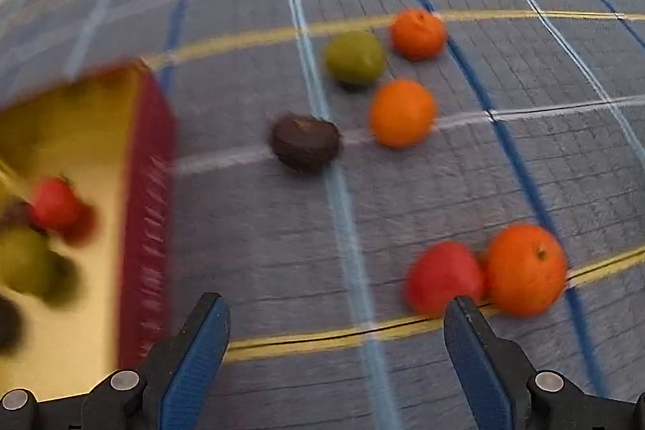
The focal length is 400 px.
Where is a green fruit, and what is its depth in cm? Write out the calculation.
Pixel: (354, 57)
Edge pixels: (325, 58), (384, 58)
Span in pixels = 384 - 325 = 59 px
True span ≈ 3.6 cm
Depth = focal length · true span / span in pixels = 400 · 3.6 / 59 = 24.4 cm
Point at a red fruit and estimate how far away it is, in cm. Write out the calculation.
Pixel: (441, 279)
Edge pixels: (403, 295), (478, 262)
Span in pixels = √((478 - 403)² + (295 - 262)²) = 82 px
True span ≈ 3.5 cm
Depth = focal length · true span / span in pixels = 400 · 3.5 / 82 = 17.1 cm
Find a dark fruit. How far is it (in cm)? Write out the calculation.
Pixel: (305, 143)
Edge pixels: (268, 133), (339, 155)
Span in pixels = √((339 - 268)² + (155 - 133)²) = 74 px
True span ≈ 3.8 cm
Depth = focal length · true span / span in pixels = 400 · 3.8 / 74 = 20.5 cm
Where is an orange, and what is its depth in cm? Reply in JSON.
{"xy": [526, 269], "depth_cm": 15.0}
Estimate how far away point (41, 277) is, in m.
0.173
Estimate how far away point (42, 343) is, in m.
0.170
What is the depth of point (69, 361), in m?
0.165
